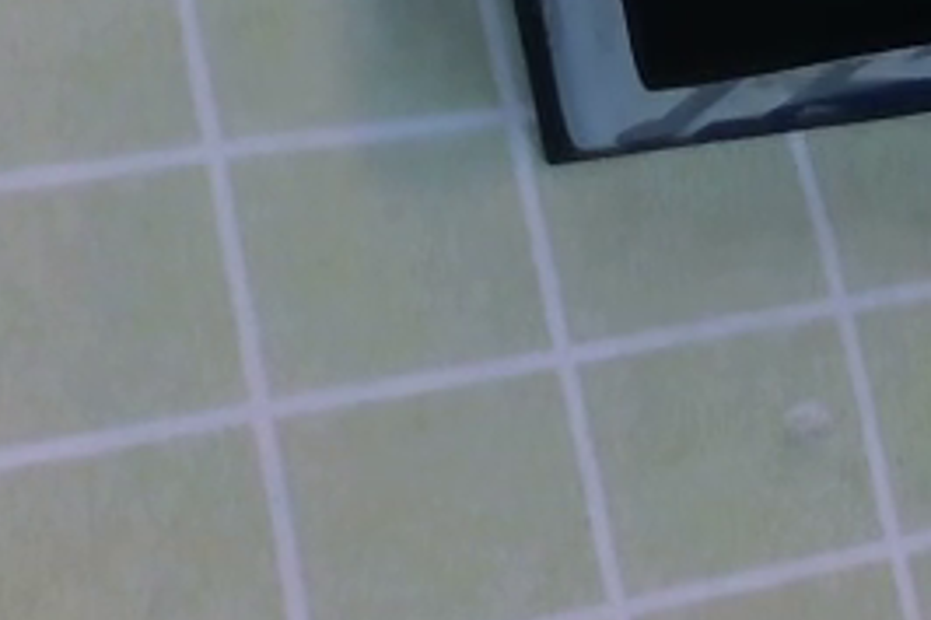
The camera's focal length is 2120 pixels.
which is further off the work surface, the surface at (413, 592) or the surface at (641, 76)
the surface at (641, 76)
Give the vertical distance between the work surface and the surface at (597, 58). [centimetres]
approx. 2.1cm
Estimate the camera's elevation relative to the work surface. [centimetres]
approx. 30.8cm
